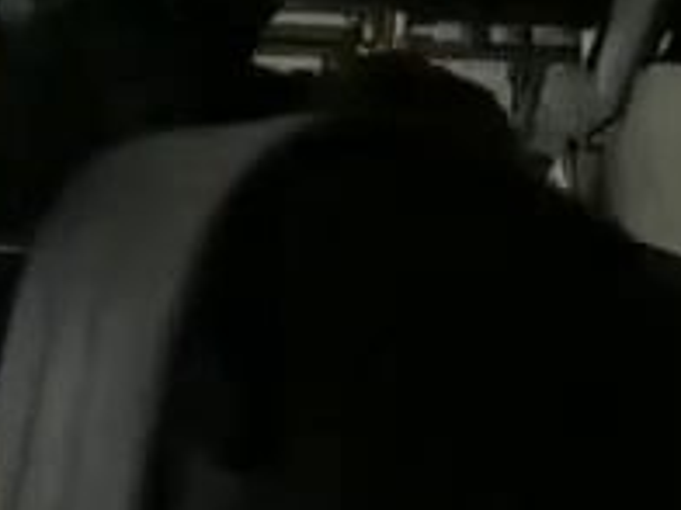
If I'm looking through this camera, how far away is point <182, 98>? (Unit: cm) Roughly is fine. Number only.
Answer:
19
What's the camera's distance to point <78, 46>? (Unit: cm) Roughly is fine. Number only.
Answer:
19
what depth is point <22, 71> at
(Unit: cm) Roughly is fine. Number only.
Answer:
19
